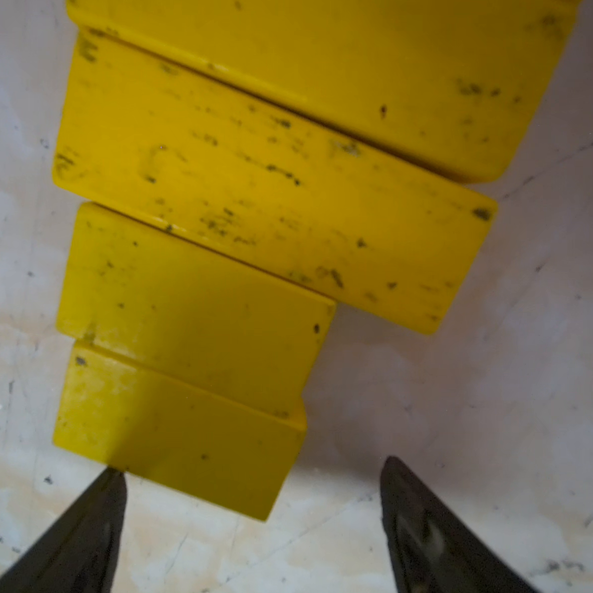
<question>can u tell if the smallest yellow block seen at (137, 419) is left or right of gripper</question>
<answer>Left!</answer>
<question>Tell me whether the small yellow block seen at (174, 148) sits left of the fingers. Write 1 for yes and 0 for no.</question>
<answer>1</answer>
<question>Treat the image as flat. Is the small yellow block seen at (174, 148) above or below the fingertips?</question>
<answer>The small yellow block seen at (174, 148) appears above the fingertips in the image.</answer>
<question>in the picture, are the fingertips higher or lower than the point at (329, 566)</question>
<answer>The fingertips are higher in the picture.</answer>
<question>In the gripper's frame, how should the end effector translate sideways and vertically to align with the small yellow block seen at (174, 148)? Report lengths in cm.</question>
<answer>Shift 1.6 centimetres to the left and 8.2 centimetres up.</answer>
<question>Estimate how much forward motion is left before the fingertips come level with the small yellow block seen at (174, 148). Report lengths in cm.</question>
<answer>Something like 1.3 centimetres.</answer>
